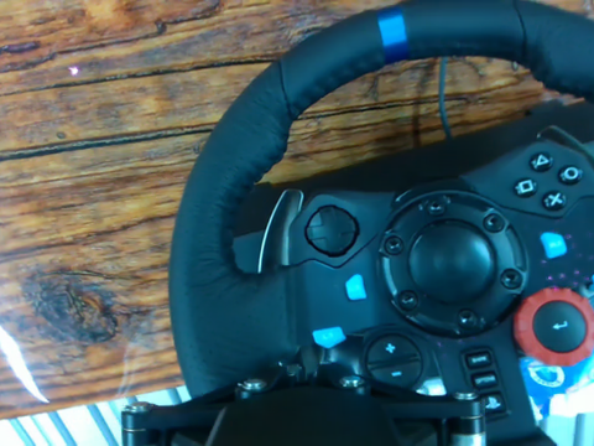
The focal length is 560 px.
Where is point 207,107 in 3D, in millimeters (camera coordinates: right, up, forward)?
(-61, 79, 386)

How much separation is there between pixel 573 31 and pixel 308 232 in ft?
0.511

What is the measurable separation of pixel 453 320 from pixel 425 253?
3.3 cm

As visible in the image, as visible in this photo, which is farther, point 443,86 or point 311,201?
point 443,86

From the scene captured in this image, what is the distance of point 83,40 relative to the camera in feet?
1.183

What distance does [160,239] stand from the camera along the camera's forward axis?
0.442 meters

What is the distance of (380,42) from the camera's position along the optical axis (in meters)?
0.283

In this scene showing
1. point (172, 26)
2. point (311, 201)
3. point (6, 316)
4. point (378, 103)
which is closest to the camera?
point (311, 201)

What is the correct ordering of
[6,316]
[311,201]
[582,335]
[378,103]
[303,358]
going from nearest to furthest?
[582,335] < [303,358] < [311,201] < [378,103] < [6,316]

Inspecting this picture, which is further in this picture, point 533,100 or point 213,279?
point 533,100

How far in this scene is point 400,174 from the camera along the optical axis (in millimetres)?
348

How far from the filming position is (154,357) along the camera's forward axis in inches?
19.95

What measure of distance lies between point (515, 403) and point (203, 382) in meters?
0.134

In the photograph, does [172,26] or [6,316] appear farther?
[6,316]

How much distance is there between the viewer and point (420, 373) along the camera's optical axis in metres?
0.241

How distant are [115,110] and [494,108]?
10.32 inches

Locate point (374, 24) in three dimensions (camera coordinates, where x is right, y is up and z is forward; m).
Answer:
(0.039, 0.099, 0.281)

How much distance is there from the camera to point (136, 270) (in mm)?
456

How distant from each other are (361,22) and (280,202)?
10.3 centimetres

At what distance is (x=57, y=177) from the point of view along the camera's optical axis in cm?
41.0

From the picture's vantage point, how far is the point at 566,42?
263 millimetres

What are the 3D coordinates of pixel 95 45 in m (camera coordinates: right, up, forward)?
(-0.128, 0.113, 0.362)

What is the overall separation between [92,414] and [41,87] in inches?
12.65
